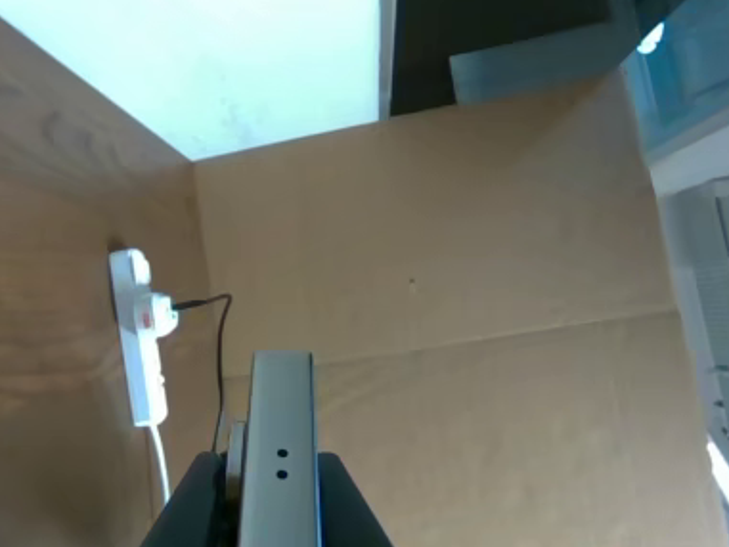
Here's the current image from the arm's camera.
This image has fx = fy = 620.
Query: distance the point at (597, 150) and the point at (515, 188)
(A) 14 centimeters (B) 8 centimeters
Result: A
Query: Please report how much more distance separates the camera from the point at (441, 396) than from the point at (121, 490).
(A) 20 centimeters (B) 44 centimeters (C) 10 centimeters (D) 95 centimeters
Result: B
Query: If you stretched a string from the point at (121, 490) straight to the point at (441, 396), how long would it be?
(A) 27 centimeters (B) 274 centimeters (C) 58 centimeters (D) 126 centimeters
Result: C
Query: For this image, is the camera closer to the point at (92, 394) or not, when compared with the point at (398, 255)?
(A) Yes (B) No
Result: A
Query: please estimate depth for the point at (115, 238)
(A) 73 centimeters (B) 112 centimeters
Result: A
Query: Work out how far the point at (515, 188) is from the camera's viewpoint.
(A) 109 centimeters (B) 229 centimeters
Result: A
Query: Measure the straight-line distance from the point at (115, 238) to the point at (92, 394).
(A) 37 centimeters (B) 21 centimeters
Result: B
